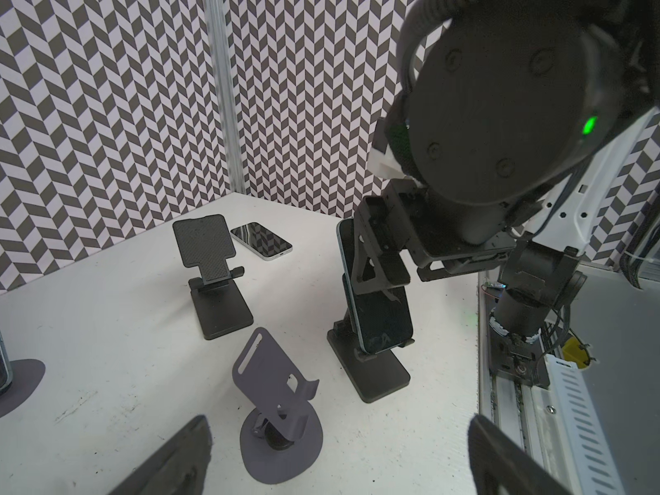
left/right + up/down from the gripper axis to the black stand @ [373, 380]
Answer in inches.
right: 2.3 inches, then down: 7.4 inches
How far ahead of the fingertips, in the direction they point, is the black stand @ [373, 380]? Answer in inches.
7.2 inches
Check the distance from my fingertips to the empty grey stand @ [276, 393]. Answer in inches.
6.6 inches
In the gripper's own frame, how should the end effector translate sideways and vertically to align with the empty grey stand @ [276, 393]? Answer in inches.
left: 1.7 inches, then down: 4.7 inches
